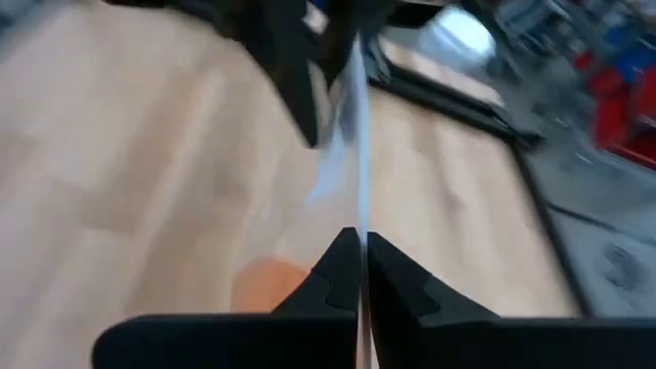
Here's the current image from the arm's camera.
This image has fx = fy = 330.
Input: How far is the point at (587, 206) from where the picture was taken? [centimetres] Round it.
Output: Its depth is about 236 cm.
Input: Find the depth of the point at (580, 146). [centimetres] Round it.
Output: The depth is 261 cm.
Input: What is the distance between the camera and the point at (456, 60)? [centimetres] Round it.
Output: The depth is 155 cm.
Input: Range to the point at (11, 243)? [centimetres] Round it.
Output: Somewhere near 24 cm.
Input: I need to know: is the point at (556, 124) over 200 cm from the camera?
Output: Yep.
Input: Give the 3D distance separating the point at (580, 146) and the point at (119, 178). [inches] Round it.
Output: Straight line: 126 in.
